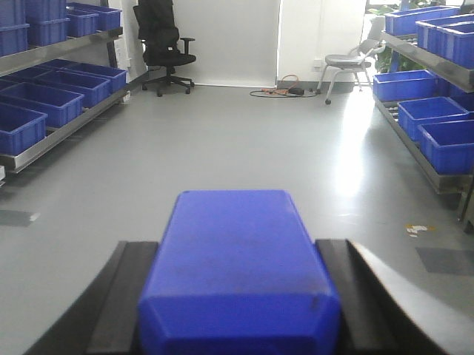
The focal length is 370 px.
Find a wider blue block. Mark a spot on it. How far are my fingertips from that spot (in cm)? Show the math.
Where the fingertips would meet: pixel (236, 256), depth ≈ 12.0 cm
Wider blue block: pixel (239, 284), depth ≈ 8.3 cm
Forward = object depth - fingertip depth = 8.3 - 12.0 = -3.7 cm
Right of the fingertips ≈ 0.1 cm
Down from the fingertips ≈ -0.3 cm
Straight-line distance = √(forward² + right² + down²) = √((-3.7)² + 0.1² + (-0.3)²) = 3.7 cm
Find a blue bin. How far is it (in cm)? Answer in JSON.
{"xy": [22, 125], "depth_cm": 218.8}
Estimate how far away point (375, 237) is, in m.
1.78
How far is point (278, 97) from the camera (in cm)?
398.6
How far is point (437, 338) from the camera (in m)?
0.07
